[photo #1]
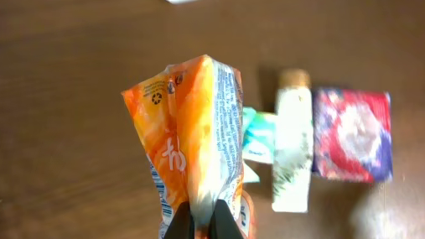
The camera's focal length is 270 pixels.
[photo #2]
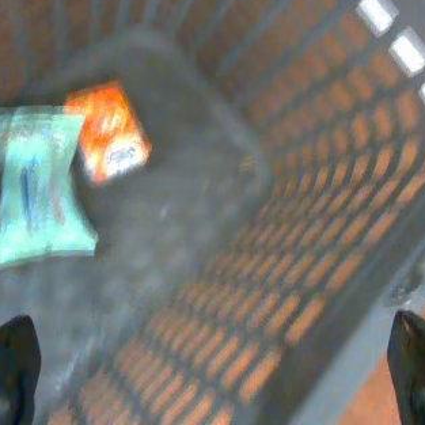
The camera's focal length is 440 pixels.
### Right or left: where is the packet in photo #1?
right

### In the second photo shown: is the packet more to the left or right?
left

